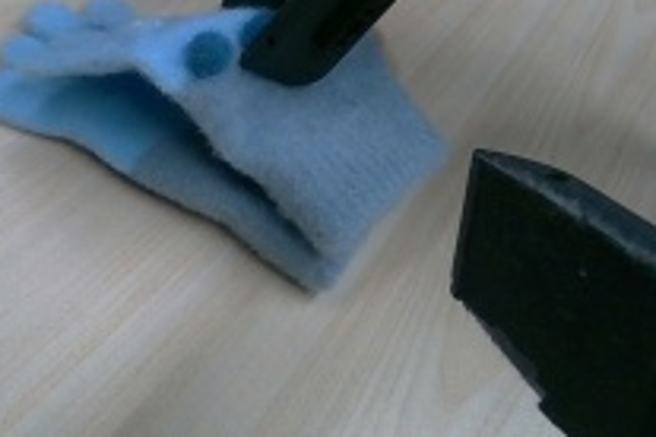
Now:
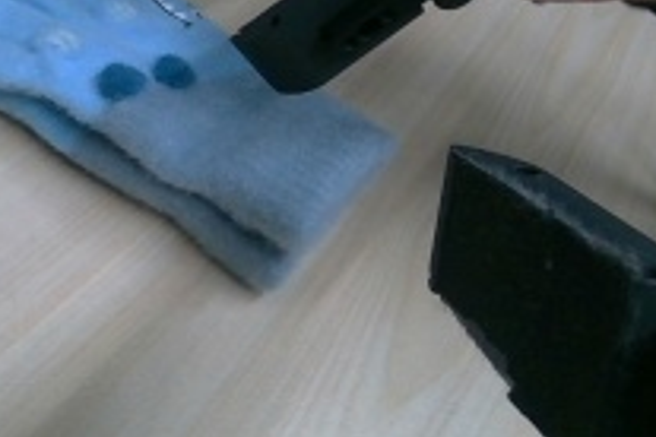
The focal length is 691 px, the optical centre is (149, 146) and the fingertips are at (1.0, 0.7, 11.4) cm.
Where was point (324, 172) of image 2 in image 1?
[376, 174]
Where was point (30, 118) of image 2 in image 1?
[91, 143]
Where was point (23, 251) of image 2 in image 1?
[88, 274]
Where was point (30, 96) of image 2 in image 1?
[89, 121]
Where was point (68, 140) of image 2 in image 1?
[127, 160]
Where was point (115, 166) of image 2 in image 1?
[172, 180]
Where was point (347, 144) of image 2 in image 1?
[391, 148]
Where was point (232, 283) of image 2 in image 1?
[288, 286]
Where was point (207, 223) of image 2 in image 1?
[260, 229]
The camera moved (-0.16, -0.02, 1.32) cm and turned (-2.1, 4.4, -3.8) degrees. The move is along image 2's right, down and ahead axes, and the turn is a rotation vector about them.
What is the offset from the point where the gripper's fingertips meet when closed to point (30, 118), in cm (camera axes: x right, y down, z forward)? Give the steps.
Same point in image 1: (91, 143)
Lens distortion: small
Corrected for the turn = (91, 143) rotated by (2.1, -4.4, 3.8) degrees = (38, 112)
Shift in x = 38 - 30 = 8 px, too small to triangulate
Depth by eye: about 18.8 cm
Right of the camera = (x - centre x) * depth / focal length = (30 - 149) * 18.8 / 691 = -3.2 cm
Down from the camera = (y - centre y) * depth / focal length = (118 - 146) * 18.8 / 691 = -0.8 cm
Offset = (right, down, depth) - fingertips = (-3.2, -0.8, 18.8) - (1.0, 0.7, 11.4) = (-4.2, -1.5, 7.4) cm
Between the fingers? no
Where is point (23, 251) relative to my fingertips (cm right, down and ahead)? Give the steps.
Same point in image 1: (88, 274)
Lens distortion: small
Corrected for the turn = (88, 274) rotated by (2.1, -4.4, 3.8) degrees = (27, 243)
Shift in y = 243 - 251 = -8 px, too small to triangulate
Depth by eye: about 17.0 cm
Right of the camera = (x - centre x) * depth / focal length = (23 - 149) * 17.0 / 691 = -3.1 cm
Down from the camera = (y - centre y) * depth / focal length = (251 - 146) * 17.0 / 691 = 2.6 cm
Offset = (right, down, depth) - fingertips = (-3.1, 2.6, 17.0) - (1.0, 0.7, 11.4) = (-4.1, 1.9, 5.6) cm
Between the fingers? no
